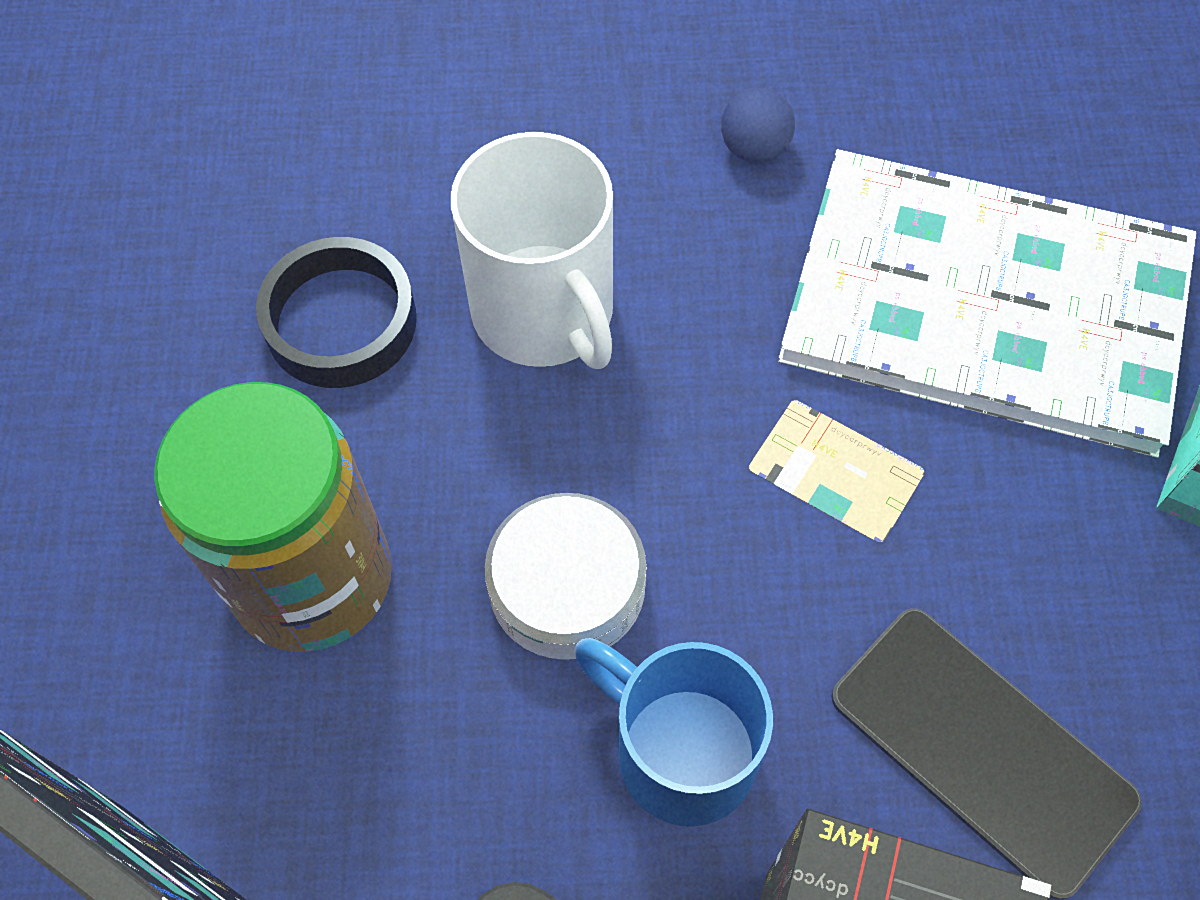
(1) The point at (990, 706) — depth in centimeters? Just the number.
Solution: 69.0
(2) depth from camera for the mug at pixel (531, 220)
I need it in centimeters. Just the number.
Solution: 80.2
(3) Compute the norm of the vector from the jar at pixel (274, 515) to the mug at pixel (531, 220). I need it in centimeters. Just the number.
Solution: 28.8
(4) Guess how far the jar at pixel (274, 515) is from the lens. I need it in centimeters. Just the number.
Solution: 59.1
